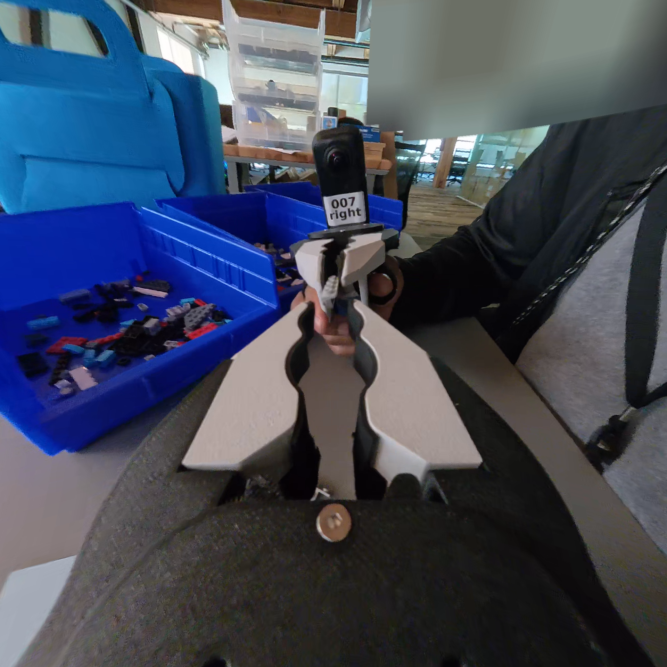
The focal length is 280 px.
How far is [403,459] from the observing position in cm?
6.6

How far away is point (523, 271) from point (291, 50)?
1580 mm

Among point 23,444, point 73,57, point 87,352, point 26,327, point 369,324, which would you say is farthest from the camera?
point 73,57

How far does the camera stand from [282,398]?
0.262 ft

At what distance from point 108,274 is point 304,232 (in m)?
0.312

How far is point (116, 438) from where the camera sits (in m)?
0.219

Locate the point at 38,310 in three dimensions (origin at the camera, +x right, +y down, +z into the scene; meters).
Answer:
(-0.357, -0.028, 0.338)

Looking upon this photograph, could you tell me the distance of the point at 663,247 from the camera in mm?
199

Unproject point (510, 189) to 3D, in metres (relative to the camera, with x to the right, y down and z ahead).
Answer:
(0.235, -0.192, 0.373)

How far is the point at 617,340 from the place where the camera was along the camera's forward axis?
0.752 ft

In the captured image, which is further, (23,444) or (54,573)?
(23,444)

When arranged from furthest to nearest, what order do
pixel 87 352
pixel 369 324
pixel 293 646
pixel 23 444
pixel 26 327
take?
pixel 26 327
pixel 87 352
pixel 23 444
pixel 369 324
pixel 293 646

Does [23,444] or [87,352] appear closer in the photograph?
[23,444]

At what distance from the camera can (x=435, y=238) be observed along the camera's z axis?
3.721 m

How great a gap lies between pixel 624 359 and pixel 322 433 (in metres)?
0.248

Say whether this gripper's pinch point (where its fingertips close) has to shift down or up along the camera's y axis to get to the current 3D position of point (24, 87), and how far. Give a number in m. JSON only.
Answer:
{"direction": "up", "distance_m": 0.305}

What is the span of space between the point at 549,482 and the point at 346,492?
6.59 inches

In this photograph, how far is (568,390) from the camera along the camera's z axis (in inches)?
10.55

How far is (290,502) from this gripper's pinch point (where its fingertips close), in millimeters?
111

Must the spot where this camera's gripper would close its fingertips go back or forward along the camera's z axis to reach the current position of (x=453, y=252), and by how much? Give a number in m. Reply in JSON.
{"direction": "forward", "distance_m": 0.242}

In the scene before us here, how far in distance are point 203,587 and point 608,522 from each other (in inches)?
11.24

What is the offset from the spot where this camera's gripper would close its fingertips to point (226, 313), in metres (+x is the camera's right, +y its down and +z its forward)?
(-0.136, -0.010, 0.202)

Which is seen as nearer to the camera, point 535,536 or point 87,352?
point 535,536

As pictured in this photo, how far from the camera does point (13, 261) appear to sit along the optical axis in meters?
0.322

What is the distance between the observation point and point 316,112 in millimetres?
1375

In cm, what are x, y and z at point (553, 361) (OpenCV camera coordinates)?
(22.7, 2.9, 28.8)

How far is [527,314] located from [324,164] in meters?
0.282
